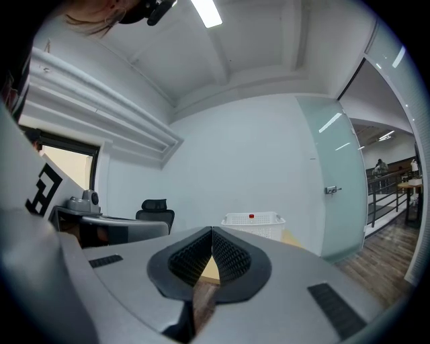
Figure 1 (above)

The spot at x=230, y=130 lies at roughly 1.38 metres from the camera.
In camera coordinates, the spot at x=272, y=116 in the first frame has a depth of 1.21 metres.
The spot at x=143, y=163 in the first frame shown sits 1.38 metres from the camera.
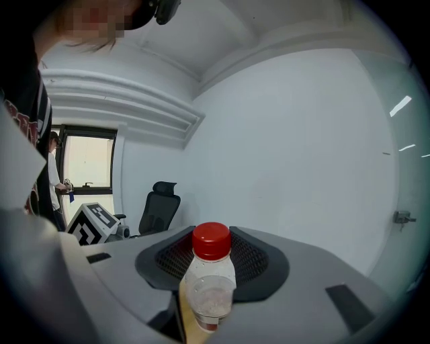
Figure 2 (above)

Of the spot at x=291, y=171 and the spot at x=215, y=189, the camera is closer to the spot at x=291, y=171.
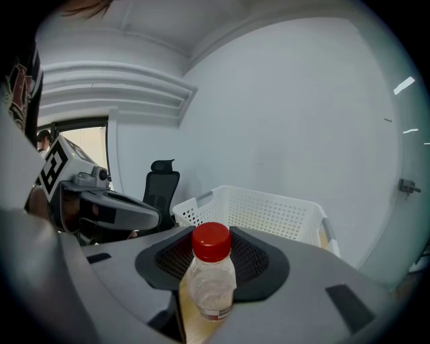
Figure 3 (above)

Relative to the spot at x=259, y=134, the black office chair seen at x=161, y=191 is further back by 0.28 metres.
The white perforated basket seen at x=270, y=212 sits 0.32 metres from the camera.
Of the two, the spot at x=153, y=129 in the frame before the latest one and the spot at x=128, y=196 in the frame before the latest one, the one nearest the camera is the spot at x=128, y=196 in the frame before the latest one.
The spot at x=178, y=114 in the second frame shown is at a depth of 1.25 metres.
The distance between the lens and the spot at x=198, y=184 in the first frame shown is 1.44 metres.
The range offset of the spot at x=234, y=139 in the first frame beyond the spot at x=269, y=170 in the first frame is 0.18 metres.
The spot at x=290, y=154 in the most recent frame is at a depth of 0.63 metres.
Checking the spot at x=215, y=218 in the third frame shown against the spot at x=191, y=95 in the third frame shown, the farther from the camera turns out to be the spot at x=191, y=95 in the third frame shown.
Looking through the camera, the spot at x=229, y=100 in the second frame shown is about 1.02 metres away.
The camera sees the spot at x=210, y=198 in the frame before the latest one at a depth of 1.20 metres.
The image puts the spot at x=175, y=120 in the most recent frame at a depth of 1.45 metres.
